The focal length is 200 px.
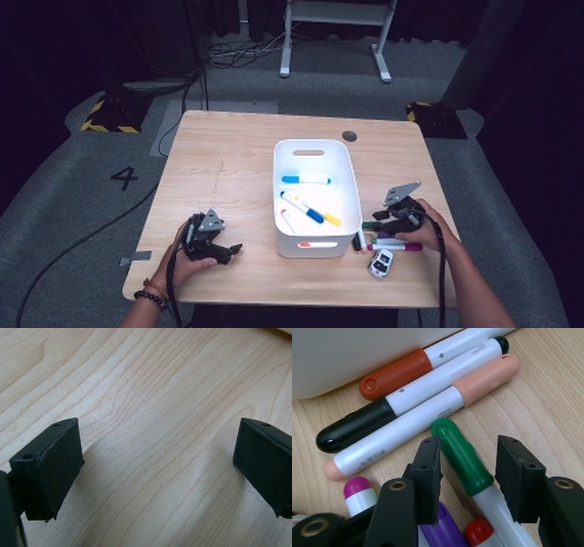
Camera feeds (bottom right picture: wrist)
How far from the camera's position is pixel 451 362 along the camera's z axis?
126mm

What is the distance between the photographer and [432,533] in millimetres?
101

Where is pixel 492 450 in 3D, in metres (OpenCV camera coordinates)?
(0.034, 0.008, 0.123)

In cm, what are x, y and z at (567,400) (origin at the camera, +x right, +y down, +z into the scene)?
(8.9, -2.5, 12.9)

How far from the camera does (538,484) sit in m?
0.065

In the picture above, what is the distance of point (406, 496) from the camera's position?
2.40 inches

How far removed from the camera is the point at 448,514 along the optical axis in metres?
0.106

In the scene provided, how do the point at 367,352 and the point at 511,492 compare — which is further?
the point at 367,352

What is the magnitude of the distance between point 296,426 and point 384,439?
6.6 centimetres

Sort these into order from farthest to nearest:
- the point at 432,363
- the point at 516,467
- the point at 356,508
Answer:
the point at 432,363 → the point at 356,508 → the point at 516,467

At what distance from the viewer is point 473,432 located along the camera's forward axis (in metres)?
0.127

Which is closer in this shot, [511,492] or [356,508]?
[511,492]

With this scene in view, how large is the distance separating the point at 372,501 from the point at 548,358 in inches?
5.90

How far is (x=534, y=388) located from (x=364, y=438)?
0.115 metres

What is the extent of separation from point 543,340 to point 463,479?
12.1 centimetres

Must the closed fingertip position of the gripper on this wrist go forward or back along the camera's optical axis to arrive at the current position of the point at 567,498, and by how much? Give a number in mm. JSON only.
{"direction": "back", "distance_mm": 56}

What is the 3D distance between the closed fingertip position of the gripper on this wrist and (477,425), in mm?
24

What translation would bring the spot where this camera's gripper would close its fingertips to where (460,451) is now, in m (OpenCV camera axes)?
(-0.005, 0.001, -0.003)

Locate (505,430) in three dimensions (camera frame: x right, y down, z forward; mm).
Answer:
(44, -4, 126)

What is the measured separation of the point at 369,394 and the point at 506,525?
10.7 centimetres

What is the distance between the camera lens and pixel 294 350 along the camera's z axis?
95 mm

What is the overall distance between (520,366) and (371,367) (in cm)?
9.5

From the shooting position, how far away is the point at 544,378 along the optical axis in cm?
13.4

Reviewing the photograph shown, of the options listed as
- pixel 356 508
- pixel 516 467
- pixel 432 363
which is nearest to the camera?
pixel 516 467

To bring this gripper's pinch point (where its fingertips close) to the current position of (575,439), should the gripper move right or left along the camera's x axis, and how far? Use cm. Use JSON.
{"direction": "right", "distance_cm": 7.2}

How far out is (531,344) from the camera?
0.142 meters
